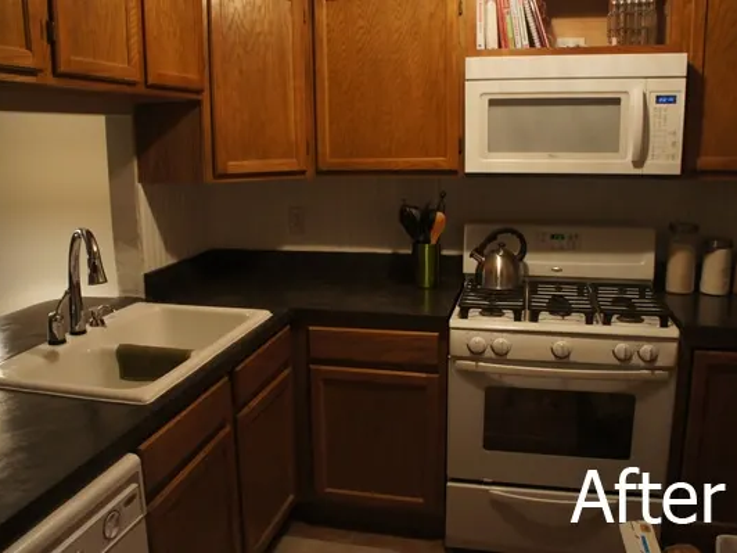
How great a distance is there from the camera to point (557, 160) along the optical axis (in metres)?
2.29

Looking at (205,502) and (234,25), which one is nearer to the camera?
(205,502)

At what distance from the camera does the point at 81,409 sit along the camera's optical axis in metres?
1.44

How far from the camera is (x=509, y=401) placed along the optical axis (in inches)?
87.0

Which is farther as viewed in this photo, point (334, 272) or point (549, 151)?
point (334, 272)

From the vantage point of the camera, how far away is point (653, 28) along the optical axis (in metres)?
2.30

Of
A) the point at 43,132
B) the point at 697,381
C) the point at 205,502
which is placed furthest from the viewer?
the point at 43,132

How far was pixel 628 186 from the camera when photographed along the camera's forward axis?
8.55ft

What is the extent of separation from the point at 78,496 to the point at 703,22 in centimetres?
215

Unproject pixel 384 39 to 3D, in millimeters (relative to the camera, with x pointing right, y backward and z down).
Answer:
(54, -2370, -807)

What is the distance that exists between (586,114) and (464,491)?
128 centimetres

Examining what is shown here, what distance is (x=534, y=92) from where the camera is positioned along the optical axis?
2233 millimetres

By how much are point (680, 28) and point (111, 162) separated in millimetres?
1884

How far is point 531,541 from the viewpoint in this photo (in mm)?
2265

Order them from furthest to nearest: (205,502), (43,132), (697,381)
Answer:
(43,132)
(697,381)
(205,502)

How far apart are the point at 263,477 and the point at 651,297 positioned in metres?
1.42

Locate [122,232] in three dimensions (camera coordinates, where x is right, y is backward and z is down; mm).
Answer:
(-844, -2374, -152)

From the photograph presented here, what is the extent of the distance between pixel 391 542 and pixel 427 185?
1.33 meters

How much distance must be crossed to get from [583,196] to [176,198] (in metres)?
1.54

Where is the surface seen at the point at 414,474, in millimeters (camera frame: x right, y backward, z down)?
(156, -2345, 667)

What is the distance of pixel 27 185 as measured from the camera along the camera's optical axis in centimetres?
254

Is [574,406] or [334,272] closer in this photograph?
[574,406]

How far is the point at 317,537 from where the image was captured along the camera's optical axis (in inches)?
97.1
